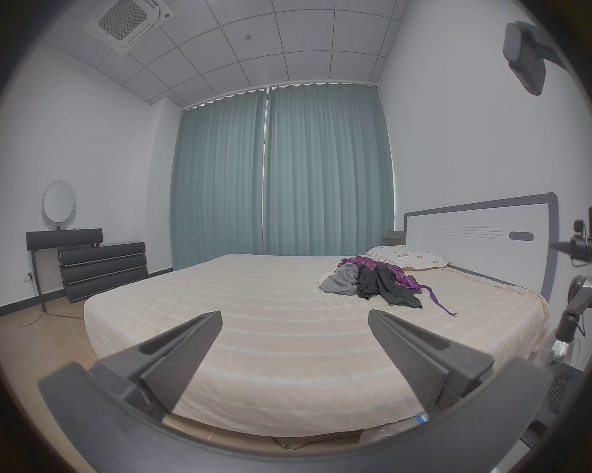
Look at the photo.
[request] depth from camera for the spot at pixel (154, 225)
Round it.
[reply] 193 cm
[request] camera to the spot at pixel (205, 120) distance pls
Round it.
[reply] 204 cm
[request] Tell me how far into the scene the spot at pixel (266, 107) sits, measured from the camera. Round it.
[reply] 192 cm
